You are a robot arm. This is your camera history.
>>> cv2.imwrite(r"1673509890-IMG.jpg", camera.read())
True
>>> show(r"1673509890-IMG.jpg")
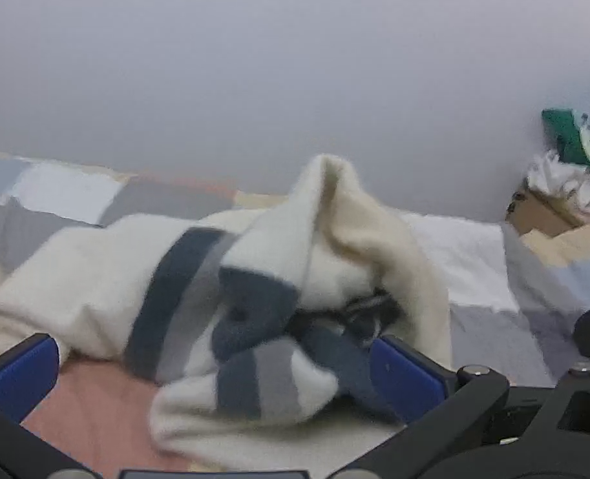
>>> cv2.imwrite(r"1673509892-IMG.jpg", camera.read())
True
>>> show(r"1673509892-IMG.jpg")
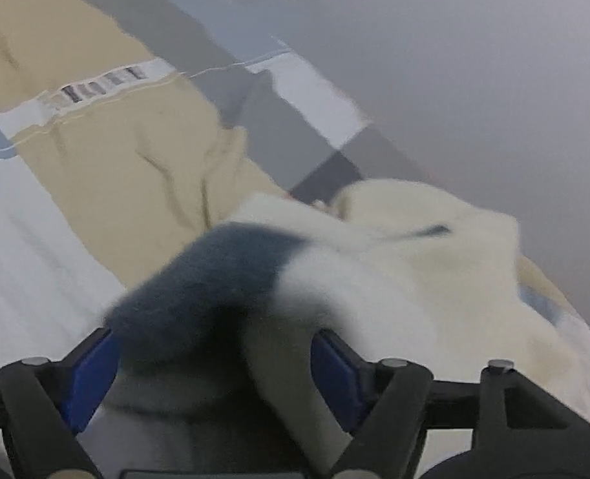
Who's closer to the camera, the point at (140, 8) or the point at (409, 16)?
The point at (140, 8).
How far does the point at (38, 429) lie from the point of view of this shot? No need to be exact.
7 centimeters.
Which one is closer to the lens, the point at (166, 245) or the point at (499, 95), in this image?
The point at (166, 245).
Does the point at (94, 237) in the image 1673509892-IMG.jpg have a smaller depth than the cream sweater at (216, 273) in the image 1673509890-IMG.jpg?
Yes.
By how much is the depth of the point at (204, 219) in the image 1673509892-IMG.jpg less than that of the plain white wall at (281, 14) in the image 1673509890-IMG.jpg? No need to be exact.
77 centimeters.
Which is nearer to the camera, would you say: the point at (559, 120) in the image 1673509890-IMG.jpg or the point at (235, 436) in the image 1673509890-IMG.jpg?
The point at (235, 436) in the image 1673509890-IMG.jpg.
